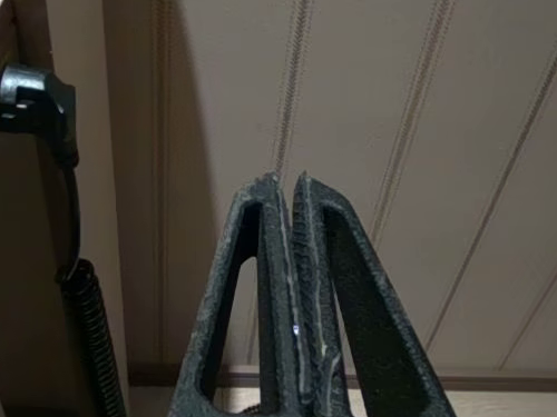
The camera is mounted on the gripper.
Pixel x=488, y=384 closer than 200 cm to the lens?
Yes.
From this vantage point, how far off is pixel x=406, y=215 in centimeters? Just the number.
75.0
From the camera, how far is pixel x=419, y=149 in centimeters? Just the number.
68.0
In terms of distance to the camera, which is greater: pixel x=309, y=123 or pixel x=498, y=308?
pixel x=498, y=308
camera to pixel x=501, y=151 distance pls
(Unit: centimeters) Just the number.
68.9
